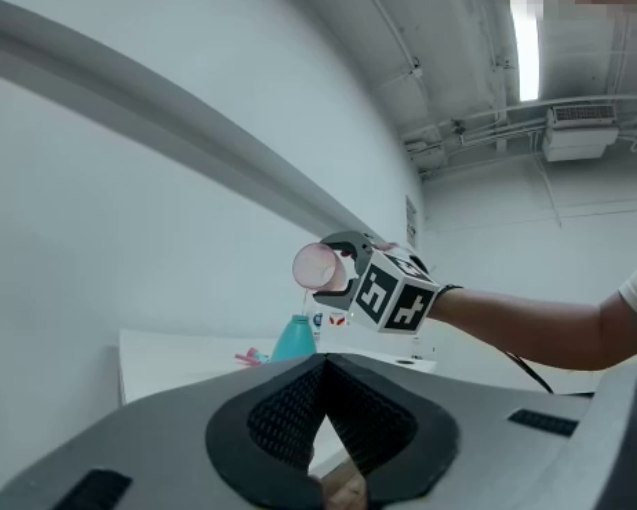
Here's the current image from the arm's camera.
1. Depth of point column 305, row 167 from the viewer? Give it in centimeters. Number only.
92.4
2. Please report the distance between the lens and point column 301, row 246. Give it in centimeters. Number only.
108.5
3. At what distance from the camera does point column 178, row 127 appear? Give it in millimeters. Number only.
624
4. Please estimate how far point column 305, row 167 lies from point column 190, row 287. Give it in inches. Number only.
27.5
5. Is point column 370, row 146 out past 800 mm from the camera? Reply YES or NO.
YES
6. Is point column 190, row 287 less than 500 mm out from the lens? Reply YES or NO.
NO
